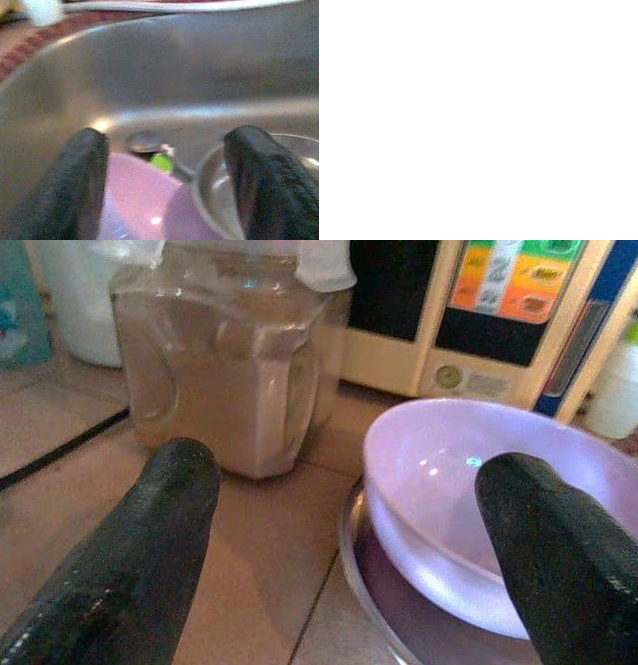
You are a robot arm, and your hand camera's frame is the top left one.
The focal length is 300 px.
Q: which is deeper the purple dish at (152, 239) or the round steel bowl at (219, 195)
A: round steel bowl
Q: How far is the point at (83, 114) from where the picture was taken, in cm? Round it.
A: 36
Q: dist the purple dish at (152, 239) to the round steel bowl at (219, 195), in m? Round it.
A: 0.08
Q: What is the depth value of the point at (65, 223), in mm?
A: 59
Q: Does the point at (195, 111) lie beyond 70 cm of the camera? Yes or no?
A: no
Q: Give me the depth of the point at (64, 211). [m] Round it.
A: 0.06
